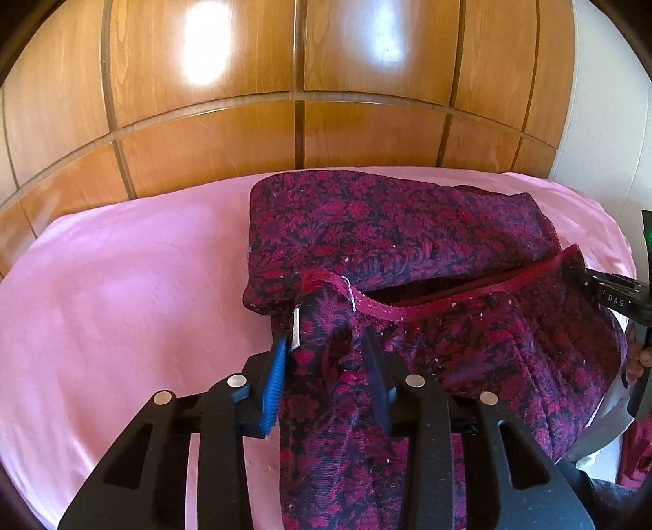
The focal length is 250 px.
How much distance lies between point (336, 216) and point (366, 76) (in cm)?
38.2

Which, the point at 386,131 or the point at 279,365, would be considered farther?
the point at 386,131

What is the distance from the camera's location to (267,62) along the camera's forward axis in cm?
31.5

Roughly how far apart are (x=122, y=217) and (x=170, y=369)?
0.35 metres

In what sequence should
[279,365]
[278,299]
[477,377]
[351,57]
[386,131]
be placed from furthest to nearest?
[386,131]
[351,57]
[278,299]
[477,377]
[279,365]

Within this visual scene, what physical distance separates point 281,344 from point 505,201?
0.32 meters

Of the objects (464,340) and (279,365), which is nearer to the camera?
(279,365)

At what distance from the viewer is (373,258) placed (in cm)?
17.2

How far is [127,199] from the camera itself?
38.8 cm

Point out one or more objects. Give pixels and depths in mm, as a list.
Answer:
- pink bed (122, 285): 214 mm
- red floral garment (408, 253): 177 mm

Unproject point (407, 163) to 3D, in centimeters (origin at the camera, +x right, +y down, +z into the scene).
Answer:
(18.3, -25.5, 54.0)

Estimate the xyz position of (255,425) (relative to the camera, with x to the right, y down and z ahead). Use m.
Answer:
(-0.022, 0.045, 0.061)

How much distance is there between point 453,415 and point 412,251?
0.434ft

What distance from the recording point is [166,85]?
275mm

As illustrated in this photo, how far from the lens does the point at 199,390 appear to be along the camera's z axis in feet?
0.49

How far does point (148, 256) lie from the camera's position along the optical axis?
251 millimetres

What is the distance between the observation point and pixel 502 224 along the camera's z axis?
8.74 inches

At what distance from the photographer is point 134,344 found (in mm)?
167
